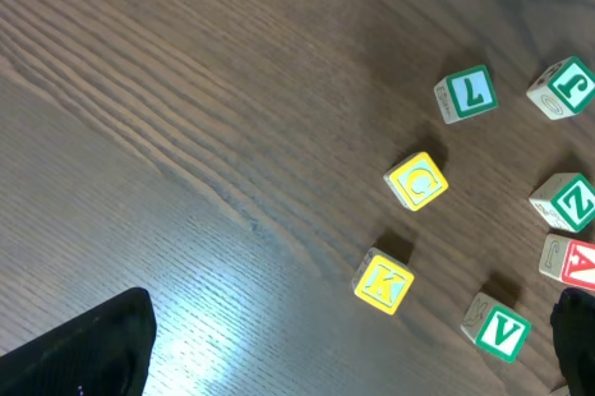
Looking at this frame, should the TCP go left to align with the light-wood cube located at (567, 199)?
no
Compute the lateral displacement of the yellow-faced cube located at (416, 180) from the center of the fingertips. Give it in cm. Reply in plain English.
For the fingers to line up with the yellow-faced cube located at (416, 180), the hand should shift 4.4 cm to the right.
How far does the hand need to go straight ahead to be even with the light-wood cube located at (567, 199) (cm)? Reply in plain English.
Moving straight along its axis, the tool tip reaches the level of the light-wood cube located at (567, 199) after 17.3 cm.
